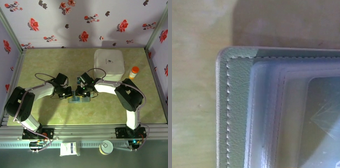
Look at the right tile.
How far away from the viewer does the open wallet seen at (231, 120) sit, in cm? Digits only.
8.5
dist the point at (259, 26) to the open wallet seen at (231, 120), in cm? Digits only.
3.7
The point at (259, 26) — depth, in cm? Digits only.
8.3
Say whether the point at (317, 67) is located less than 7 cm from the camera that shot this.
nope
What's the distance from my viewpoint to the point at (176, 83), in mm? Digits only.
80
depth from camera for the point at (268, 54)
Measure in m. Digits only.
0.081
